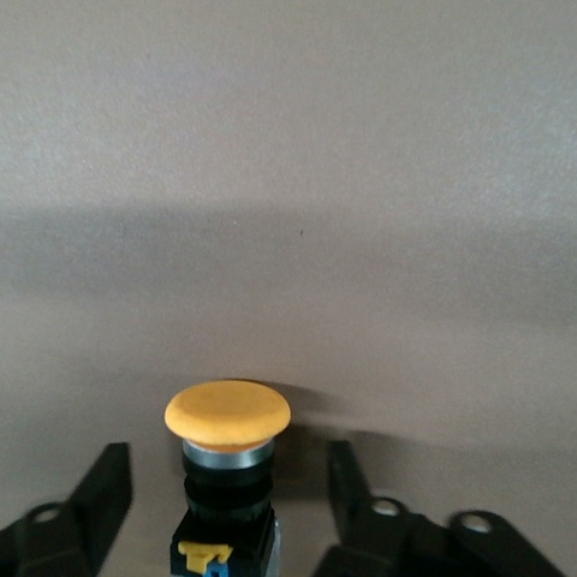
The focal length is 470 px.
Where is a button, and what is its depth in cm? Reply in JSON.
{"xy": [227, 414], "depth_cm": 14.0}
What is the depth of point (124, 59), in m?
0.15
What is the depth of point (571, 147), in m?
0.13
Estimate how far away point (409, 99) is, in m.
0.14
